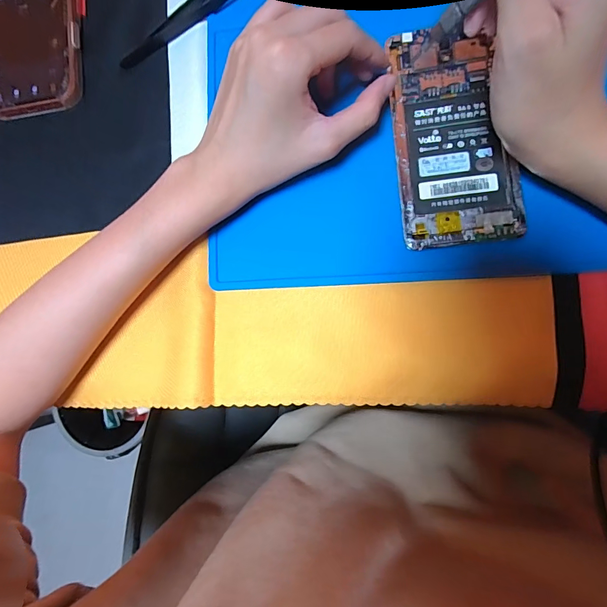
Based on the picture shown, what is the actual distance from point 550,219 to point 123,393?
298 mm

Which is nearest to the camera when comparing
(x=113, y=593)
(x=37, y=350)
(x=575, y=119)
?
(x=575, y=119)

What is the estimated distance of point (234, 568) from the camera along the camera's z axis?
203 millimetres

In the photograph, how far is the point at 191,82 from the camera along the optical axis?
0.904 ft

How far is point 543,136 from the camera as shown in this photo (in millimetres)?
183

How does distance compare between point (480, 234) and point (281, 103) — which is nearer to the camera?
point (281, 103)

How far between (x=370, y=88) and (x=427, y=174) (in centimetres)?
6.1

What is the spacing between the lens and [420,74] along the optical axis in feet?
0.771

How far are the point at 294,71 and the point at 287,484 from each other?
0.256 metres

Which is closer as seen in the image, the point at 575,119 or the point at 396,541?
the point at 575,119

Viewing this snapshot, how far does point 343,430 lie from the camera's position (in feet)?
1.075

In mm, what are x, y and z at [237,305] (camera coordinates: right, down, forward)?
(-45, 2, 254)

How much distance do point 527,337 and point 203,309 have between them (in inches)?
8.03

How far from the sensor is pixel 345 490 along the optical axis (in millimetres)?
289

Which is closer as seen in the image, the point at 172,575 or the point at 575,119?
the point at 575,119

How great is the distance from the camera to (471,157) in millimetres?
230

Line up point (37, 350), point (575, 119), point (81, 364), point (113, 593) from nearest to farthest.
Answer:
point (575, 119) → point (113, 593) → point (37, 350) → point (81, 364)

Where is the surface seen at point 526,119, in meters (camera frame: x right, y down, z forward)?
(0.108, -0.089, 0.180)

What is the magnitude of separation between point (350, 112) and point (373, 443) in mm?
264

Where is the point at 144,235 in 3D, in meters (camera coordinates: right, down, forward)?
(-0.094, -0.040, 0.220)

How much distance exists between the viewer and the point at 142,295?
26.0cm

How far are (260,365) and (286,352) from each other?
0.065 ft

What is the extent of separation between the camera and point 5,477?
0.740ft
